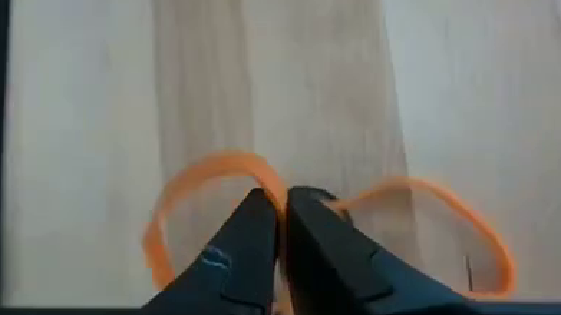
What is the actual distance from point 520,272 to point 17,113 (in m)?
0.17

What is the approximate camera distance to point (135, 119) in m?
0.16

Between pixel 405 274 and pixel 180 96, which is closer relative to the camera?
pixel 405 274

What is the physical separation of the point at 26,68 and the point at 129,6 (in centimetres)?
4.7

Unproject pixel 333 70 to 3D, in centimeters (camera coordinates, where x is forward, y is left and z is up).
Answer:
(14.4, -1.6, 2.7)

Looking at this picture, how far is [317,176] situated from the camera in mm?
141

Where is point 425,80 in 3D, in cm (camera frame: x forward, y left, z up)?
(13.8, -4.2, 2.2)

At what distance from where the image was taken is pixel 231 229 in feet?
0.27

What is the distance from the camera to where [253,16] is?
0.15m

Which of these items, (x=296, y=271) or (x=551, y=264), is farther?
(x=551, y=264)

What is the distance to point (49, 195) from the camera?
158 mm

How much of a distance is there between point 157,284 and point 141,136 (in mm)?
48

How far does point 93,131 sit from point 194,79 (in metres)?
0.04

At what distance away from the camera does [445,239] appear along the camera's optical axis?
0.431 feet

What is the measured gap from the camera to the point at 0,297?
0.509 feet

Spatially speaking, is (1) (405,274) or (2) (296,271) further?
(2) (296,271)

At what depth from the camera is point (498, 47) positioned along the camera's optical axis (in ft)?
0.45

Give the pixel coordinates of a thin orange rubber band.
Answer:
(214, 188)
